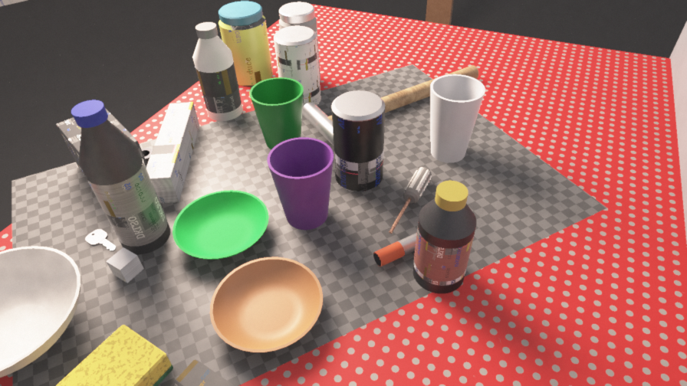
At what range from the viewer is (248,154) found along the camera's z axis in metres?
0.714

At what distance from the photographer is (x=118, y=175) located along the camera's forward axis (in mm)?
496

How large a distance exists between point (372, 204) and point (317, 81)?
0.260 meters

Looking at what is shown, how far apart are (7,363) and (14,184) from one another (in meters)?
0.308

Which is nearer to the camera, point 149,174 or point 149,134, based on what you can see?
point 149,174

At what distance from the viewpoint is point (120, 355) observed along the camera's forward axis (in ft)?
1.466

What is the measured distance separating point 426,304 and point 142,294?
1.032 feet

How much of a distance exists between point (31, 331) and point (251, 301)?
8.97 inches

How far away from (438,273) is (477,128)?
0.329 meters

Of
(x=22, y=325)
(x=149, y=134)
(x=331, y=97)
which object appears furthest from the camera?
(x=331, y=97)

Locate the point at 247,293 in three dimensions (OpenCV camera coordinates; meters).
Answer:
(-0.105, 0.110, 0.522)

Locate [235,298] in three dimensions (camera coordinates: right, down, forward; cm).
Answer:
(-11.7, 11.4, 51.4)

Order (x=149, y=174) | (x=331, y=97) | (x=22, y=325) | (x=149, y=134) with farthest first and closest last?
(x=331, y=97)
(x=149, y=134)
(x=149, y=174)
(x=22, y=325)

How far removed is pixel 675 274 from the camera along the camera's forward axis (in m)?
0.531

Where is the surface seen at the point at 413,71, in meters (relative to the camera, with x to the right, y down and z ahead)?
(0.130, -0.225, 0.884)

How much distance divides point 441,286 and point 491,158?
256 millimetres

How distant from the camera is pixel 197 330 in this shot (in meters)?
0.496

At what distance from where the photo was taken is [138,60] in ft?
7.917

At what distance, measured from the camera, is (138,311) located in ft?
1.692

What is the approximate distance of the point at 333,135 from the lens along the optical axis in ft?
1.987

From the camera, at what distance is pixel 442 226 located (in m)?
0.461

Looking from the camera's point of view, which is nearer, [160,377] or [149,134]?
[160,377]
